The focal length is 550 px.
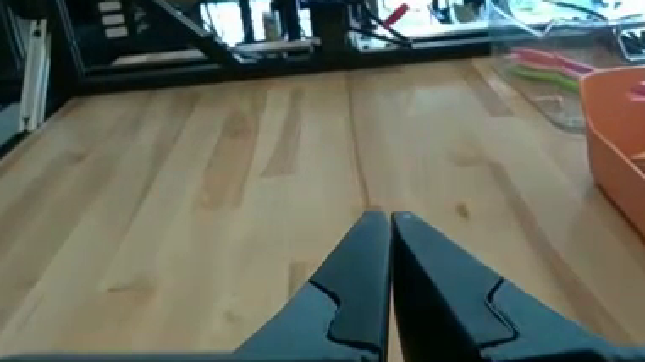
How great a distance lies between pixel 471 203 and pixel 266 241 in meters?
0.156

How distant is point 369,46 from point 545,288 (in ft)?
1.620

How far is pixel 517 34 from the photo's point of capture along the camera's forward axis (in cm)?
69.6

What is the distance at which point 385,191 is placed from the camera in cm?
44.9

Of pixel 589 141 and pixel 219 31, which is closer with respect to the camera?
pixel 589 141

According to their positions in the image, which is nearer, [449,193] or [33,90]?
[449,193]

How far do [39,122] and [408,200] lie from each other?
488 millimetres

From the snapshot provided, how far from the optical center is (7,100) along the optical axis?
0.767 meters

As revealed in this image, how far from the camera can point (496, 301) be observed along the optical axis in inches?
2.78

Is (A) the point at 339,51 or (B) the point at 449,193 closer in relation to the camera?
(B) the point at 449,193

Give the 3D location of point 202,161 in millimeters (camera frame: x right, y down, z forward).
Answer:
(-115, -19, 540)

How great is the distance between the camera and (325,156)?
518 millimetres

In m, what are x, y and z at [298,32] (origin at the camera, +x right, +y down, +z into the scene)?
(-0.033, -0.209, 0.774)

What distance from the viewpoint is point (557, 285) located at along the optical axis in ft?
1.083

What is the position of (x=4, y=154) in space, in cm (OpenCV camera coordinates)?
(-34.4, -2.9, 61.1)

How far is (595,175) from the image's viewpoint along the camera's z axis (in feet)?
1.362

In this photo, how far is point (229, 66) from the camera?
755 millimetres

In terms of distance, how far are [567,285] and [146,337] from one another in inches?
9.91

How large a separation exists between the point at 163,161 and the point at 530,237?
350 millimetres

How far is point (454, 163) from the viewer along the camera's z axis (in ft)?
1.572

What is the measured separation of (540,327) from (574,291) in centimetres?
29.0

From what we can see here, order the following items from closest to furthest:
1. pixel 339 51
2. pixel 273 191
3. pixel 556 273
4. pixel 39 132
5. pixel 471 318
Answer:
pixel 471 318, pixel 556 273, pixel 273 191, pixel 39 132, pixel 339 51

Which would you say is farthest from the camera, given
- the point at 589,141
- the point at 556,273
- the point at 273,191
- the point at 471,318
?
the point at 273,191
